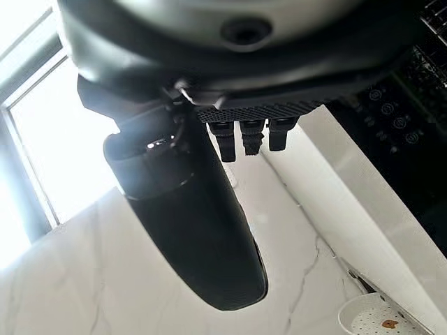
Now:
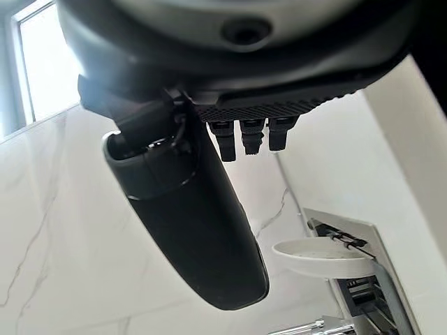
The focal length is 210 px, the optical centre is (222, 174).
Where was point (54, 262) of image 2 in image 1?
out of view
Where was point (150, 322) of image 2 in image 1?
out of view
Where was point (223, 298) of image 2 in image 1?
on the gripper
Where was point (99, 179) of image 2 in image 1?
[142, 261]
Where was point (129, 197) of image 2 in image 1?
on the gripper
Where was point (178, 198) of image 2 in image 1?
on the gripper
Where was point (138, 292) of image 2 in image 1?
out of view
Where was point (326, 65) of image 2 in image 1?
on the gripper
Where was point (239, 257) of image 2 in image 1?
on the gripper
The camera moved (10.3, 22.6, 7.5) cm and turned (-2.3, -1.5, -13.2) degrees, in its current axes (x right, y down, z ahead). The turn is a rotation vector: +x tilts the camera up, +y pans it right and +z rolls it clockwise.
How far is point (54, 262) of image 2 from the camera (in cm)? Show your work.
Match in image 1: out of view, so can't triangulate
Depth by eye ~ 83.8 cm
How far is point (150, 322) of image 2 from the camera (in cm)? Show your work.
Match in image 1: out of view, so can't triangulate
Depth by eye ~ 74.1 cm
